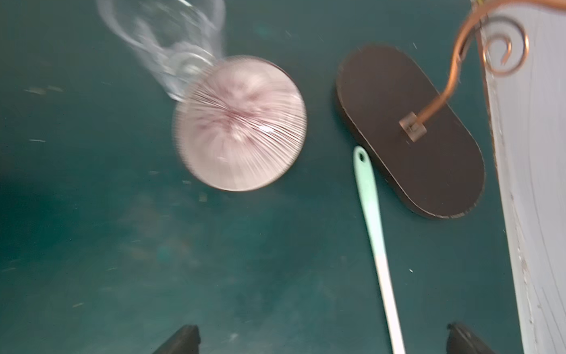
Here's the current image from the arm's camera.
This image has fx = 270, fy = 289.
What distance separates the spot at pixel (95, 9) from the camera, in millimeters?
329 millimeters
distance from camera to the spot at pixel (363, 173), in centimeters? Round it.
29 centimeters
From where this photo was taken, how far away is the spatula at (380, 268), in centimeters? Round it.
27 centimeters
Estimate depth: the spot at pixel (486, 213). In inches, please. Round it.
12 inches
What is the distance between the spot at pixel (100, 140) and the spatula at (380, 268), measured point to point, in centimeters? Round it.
30 centimeters
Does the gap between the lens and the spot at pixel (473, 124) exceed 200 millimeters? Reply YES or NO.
YES
